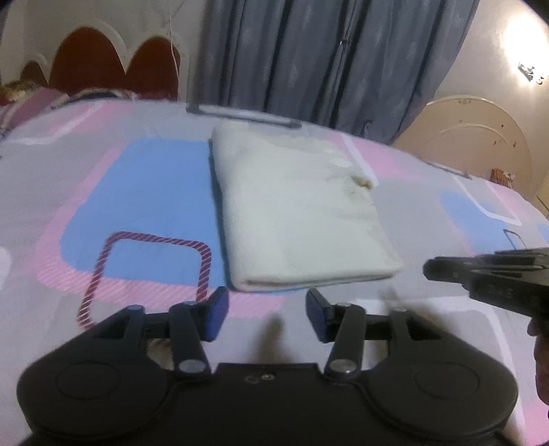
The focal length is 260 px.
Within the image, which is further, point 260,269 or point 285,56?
point 285,56

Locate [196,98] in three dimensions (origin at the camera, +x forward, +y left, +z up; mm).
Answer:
(1238, 403, 756)

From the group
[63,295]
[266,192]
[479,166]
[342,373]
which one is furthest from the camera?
[479,166]

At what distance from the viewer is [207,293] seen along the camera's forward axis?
19.2 centimetres

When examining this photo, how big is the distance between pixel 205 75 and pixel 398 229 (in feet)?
4.152

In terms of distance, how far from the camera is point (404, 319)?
86 mm

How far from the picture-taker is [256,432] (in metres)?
0.041

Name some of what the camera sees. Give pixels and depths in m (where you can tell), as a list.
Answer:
- folded cream garment (299, 220): 0.244 m
- wall lamp (527, 71)

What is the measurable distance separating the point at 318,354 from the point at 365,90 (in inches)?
54.45

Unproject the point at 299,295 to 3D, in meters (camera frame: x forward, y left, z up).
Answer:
(0.205, -0.025, -0.050)

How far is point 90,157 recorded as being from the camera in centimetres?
28.0

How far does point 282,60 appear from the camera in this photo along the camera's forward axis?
1076 millimetres

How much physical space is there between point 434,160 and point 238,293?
5.875 feet

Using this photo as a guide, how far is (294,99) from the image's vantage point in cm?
124.4

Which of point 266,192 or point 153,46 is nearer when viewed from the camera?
point 266,192

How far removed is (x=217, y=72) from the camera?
111.6 centimetres

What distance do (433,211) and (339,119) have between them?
3.510ft

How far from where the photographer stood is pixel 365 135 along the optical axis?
4.157 ft
